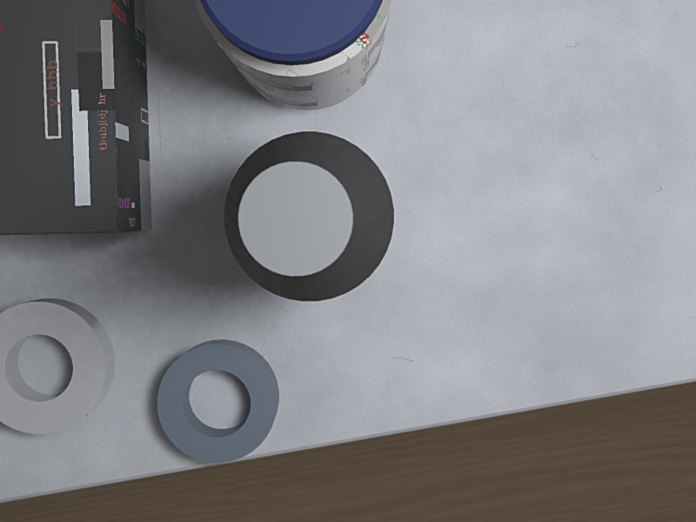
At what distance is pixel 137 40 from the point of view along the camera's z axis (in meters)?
0.47

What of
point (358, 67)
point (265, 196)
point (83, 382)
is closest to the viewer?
point (265, 196)

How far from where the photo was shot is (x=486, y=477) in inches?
51.93

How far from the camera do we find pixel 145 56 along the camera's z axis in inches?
19.46

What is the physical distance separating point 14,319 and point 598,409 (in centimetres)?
97.0

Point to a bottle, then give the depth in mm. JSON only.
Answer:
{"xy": [309, 216], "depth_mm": 270}

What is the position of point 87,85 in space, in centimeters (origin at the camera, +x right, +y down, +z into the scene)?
(-10.7, -7.2, 42.5)

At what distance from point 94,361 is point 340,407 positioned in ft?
0.39

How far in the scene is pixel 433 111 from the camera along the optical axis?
1.635 feet

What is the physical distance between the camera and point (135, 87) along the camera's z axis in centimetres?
46.8

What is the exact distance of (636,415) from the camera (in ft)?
4.31

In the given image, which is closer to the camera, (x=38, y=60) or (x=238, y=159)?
(x=38, y=60)

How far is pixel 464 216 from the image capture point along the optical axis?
0.50 meters

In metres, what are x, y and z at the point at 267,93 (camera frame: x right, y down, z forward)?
(-0.036, -0.074, 0.456)

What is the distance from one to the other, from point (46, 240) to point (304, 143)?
0.20 m

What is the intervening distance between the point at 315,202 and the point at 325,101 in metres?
0.20

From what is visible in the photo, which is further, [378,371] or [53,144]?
[378,371]

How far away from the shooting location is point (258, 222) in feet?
0.89
